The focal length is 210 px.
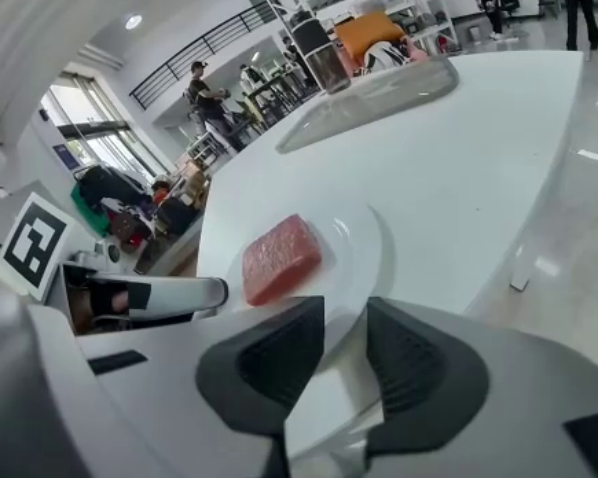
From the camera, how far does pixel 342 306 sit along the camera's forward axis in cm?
12.1

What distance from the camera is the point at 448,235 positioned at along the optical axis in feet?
0.342

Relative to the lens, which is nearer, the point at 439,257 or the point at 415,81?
the point at 439,257

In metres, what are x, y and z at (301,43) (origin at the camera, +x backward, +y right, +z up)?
(-0.419, -0.022, 0.526)

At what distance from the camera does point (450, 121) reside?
153mm

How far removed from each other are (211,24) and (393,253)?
725.3cm

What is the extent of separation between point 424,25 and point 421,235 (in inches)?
124.58

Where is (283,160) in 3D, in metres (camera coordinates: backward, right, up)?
(-0.373, -0.032, 0.145)

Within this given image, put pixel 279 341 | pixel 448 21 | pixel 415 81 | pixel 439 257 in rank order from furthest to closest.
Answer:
pixel 448 21 > pixel 415 81 > pixel 439 257 > pixel 279 341

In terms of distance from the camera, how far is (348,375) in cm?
10.0

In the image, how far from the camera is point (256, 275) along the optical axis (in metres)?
0.164

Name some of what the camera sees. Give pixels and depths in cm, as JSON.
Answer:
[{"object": "plate", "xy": [356, 239], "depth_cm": 14.7}, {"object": "meat", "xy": [282, 256], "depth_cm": 15.7}]

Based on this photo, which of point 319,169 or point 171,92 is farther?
point 171,92

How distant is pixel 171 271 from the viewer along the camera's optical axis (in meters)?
2.391

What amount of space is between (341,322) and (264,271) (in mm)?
69

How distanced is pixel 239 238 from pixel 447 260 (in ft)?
0.784

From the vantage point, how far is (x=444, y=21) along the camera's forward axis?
1.315 m

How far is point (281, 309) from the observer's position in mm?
99
